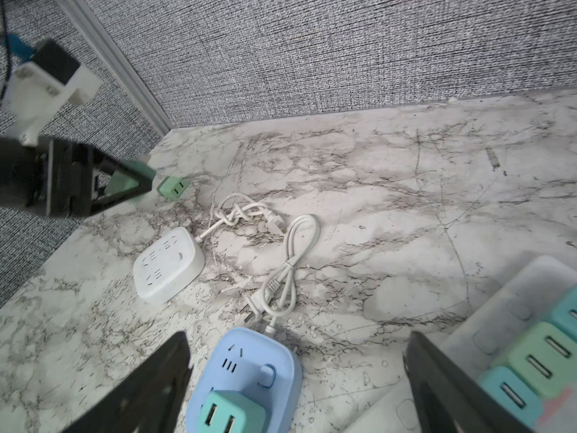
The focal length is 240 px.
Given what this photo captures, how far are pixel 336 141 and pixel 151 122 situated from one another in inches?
25.68

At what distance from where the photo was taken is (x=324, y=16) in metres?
0.437

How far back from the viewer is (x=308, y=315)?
294 millimetres

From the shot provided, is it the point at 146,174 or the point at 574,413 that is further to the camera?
the point at 146,174

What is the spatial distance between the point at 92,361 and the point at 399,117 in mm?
630

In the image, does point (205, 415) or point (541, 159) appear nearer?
point (205, 415)

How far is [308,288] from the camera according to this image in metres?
0.315

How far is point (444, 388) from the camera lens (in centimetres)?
7.1

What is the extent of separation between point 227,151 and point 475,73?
1.749ft

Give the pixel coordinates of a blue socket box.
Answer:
(248,364)

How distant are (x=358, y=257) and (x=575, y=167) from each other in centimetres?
29.2

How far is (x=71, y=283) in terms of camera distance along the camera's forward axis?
1.644 feet

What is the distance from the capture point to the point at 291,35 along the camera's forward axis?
486 mm

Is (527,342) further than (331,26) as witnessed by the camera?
No

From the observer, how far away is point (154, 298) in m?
0.367

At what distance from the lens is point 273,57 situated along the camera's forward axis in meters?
0.530

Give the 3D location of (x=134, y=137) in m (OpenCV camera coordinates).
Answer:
(-0.474, -0.228, 0.769)

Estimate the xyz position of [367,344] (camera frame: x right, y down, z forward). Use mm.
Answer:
(84, 125, 253)
